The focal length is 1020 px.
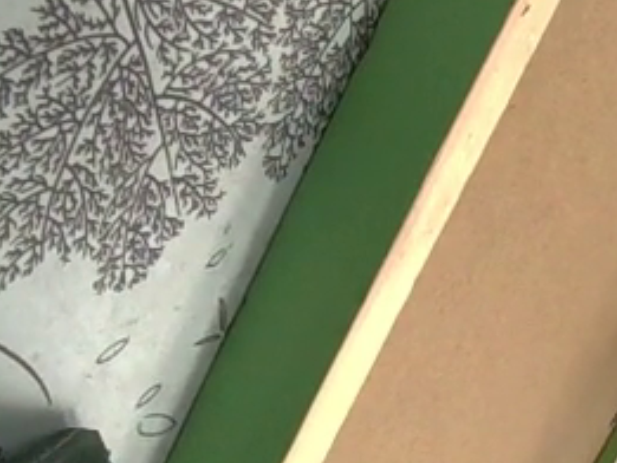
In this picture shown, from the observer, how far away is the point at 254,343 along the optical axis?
0.546 ft

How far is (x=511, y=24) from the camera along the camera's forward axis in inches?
5.88

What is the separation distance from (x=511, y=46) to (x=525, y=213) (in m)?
0.08

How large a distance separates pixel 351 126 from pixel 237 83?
0.081ft

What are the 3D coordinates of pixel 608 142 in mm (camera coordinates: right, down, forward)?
(76, -22, 251)

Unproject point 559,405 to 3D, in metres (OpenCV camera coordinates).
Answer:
(0.087, 0.060, 0.340)

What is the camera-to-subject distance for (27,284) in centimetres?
12.9

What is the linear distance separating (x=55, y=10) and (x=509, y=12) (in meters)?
0.07

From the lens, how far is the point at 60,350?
0.14m

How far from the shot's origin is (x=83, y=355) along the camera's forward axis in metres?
0.14

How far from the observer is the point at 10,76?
4.45 inches

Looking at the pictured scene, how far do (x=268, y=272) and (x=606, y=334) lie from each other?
214 mm

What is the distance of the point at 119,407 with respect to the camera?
15.6cm

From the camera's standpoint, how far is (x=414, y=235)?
0.16 metres

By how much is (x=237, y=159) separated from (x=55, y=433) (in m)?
0.05

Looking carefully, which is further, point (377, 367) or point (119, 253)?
point (377, 367)

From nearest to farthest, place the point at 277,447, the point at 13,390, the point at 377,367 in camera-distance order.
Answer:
1. the point at 13,390
2. the point at 277,447
3. the point at 377,367

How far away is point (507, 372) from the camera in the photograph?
27.4 centimetres

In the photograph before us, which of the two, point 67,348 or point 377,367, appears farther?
point 377,367

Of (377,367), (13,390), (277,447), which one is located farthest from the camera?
(377,367)

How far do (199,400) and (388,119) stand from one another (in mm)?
56

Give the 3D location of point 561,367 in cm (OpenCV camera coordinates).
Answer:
(8.2, 4.4, 32.0)

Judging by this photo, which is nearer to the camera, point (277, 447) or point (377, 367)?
point (277, 447)
